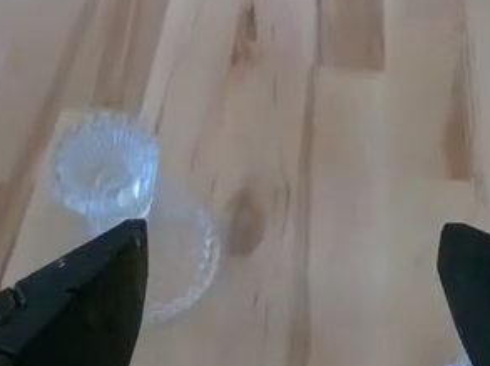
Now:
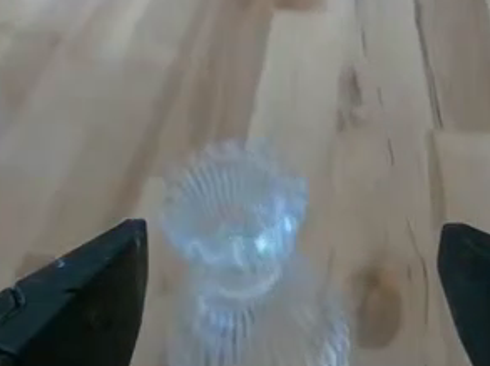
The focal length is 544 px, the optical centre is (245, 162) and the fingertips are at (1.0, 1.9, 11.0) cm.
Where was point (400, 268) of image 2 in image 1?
[268, 191]
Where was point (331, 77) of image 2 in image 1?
[232, 12]
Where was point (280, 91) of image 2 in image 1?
[184, 24]
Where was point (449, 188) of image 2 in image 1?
[318, 121]
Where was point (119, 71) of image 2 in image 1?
out of view
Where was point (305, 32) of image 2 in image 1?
out of view
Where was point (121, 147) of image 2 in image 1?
[36, 80]
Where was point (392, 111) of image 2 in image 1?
[281, 47]
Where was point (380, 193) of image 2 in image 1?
[260, 124]
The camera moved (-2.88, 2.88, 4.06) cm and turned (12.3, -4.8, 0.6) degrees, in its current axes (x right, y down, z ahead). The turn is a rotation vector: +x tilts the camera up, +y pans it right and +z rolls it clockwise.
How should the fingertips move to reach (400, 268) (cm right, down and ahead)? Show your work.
In image 1: (268, 191)
Lens distortion: small
With the camera's turn undone = (268, 191) rotated by (-12.3, 4.8, -0.6) degrees = (317, 312)
Parallax in x = 317 - 400 = -83 px
Pixels from centre = 317 - 245 = 72 px
Depth = (focal length × move right - pixels from centre × move ahead) / parallax = (544 × (-2.88) - 72 × 4.06) / (-83) = (-1566.72 - 292.32) / (-83) = -1859.04 / (-83) = 22.4 cm
Right of the camera = (x - centre x) × depth / focal length = (400 - 245) × 22.4 / 544 = 6.4 cm
Down from the camera = (y - centre y) × depth / focal length = (268 - 162) × 22.4 / 544 = 4.4 cm
Offset = (right, down, depth) - fingertips = (6.4, 4.4, 22.4) - (1.0, 1.9, 11.0) = (5.4, 2.5, 11.4) cm
Would closing now pinch that exact spot? no
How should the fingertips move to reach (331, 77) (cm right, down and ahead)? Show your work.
In image 1: (232, 12)
Lens distortion: small
With the camera's turn undone = (232, 12) rotated by (-12.3, 4.8, -0.6) degrees = (277, 132)
Parallax in y = 132 - 77 = 55 px
Pixels from centre = 132 - 162 = -30 px
Depth = (focal length × move down - pixels from centre × move ahead) / parallax = (544 × 2.88 - (-30) × 4.06) / 55 = (1566.72 - (-121.8)) / 55 = 1688.52 / 55 = 30.7 cm
Right of the camera = (x - centre x) × depth / focal length = (331 - 245) × 30.7 / 544 = 4.9 cm
Down from the camera = (y - centre y) × depth / focal length = (77 - 162) × 30.7 / 544 = -4.8 cm
Offset = (right, down, depth) - fingertips = (4.9, -4.8, 30.7) - (1.0, 1.9, 11.0) = (3.9, -6.7, 19.7) cm
Would closing now pinch that exact spot? no
